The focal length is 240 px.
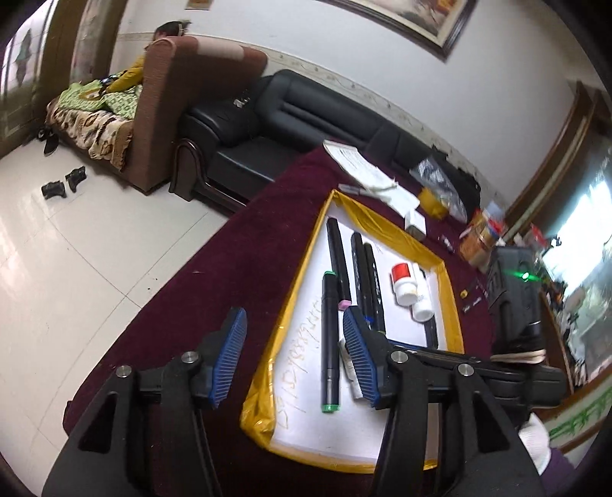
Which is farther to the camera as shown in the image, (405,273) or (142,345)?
(405,273)

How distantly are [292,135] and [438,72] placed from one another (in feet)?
4.014

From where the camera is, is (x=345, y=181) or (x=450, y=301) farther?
(x=345, y=181)

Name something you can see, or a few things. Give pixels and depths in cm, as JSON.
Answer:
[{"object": "table cover", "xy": [214, 275], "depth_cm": 20.7}, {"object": "sofa", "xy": [291, 126], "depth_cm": 134.0}]

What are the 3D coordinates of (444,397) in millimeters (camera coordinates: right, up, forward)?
(55, -54, 62)

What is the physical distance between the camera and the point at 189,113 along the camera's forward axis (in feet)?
3.347

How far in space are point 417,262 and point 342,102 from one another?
4.515 ft

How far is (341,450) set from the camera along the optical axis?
0.140 metres

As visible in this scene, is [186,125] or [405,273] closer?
[405,273]

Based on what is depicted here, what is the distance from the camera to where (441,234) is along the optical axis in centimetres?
55.5

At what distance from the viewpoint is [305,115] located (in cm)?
135.6

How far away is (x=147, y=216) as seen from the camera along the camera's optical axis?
111.6 cm

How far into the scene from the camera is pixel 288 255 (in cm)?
26.3

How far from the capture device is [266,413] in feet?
0.372

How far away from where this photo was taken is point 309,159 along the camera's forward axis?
46.7cm

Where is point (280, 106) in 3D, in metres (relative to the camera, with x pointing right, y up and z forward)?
(-0.096, 0.954, 1.350)

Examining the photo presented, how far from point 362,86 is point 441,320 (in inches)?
67.09

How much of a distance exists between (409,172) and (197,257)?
1.493 metres
